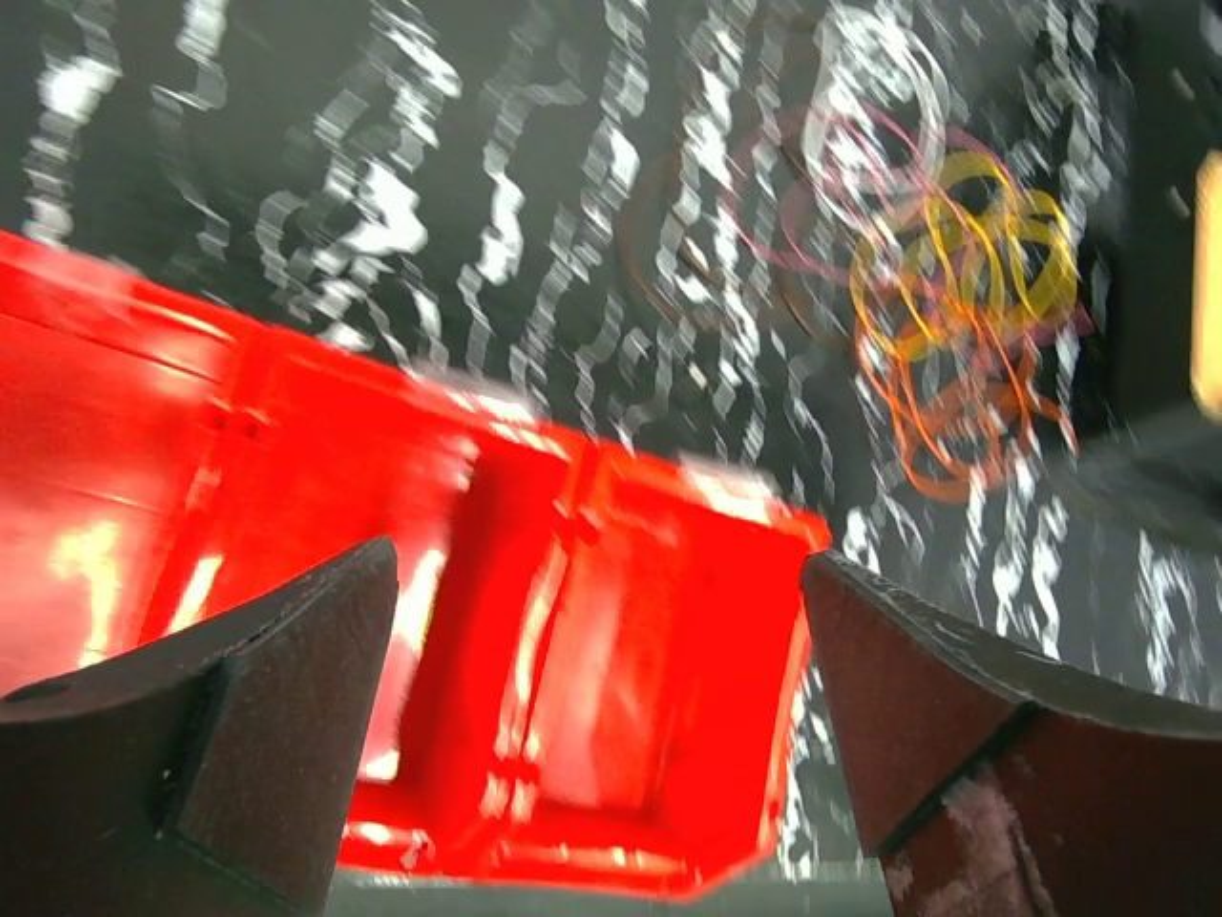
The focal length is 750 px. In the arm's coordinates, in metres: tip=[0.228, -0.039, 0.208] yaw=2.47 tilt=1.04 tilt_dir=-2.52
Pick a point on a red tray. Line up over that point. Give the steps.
Red tray: pixel (600, 648)
Where the gripper would land: (412, 553)
Error right in the image ≈ 0.092 m
Error up in the image ≈ -0.045 m
Image right, in the arm's axes = (cos(yaw), sin(yaw)) = (cos(2.47), sin(2.47)) = (-0.783, 0.622)
Image up, in the arm's axes = (-sin(yaw), cos(yaw)) = (-0.622, -0.783)
Move = error right × image right + error up × image up = 0.092 × (-0.783, 0.622) + (-0.045) × (-0.622, -0.783) = (-0.044, 0.092) m
Goal = tip + move = (0.228, -0.039) + (-0.044, 0.092) = (0.184, 0.053) m
Length of the move = √((-0.044)² + 0.092²) = 0.102 m
Lined up before moving (within 0.02 m)? 0.102 ≥ 0.02, so no
